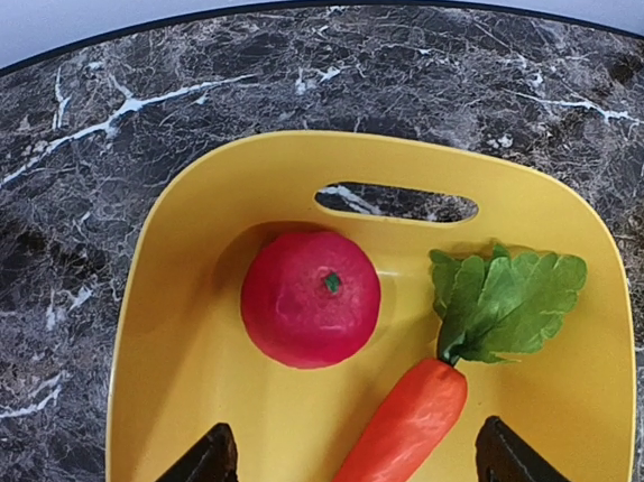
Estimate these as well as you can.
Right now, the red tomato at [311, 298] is 0.08 meters from the gripper tips.
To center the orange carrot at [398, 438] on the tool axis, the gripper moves 0.02 meters right and 0.09 meters down.
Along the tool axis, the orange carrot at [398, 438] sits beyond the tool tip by 0.06 meters.
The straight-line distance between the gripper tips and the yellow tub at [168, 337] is 0.10 meters.
